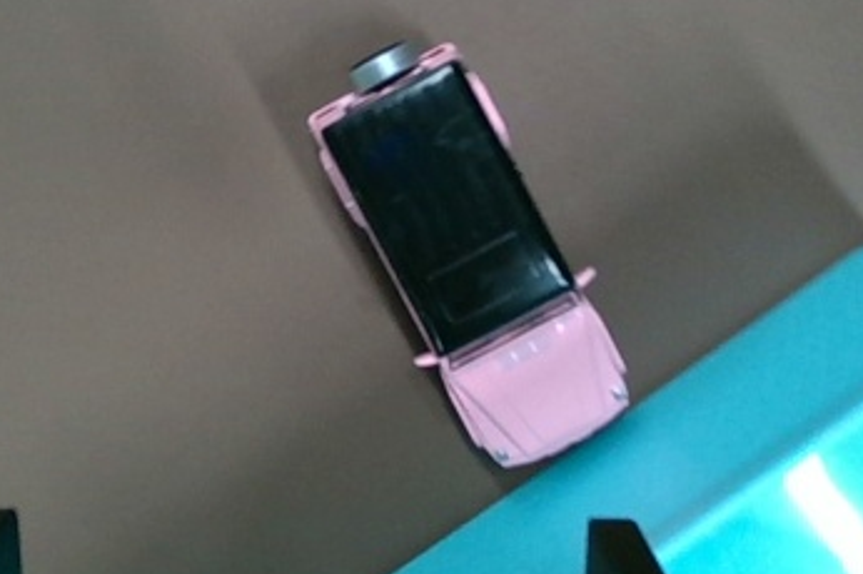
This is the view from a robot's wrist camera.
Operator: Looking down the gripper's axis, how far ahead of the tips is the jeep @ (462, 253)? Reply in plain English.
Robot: The fingertips would come level with the jeep @ (462, 253) after a forward move of 10.3 cm.
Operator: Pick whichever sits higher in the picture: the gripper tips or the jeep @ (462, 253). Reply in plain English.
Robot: The jeep @ (462, 253) is higher in the picture.
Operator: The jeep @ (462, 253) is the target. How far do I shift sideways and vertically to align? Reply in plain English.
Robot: Before approaching the jeep @ (462, 253), the arm must first move 3.5 cm right and 3.0 cm up.
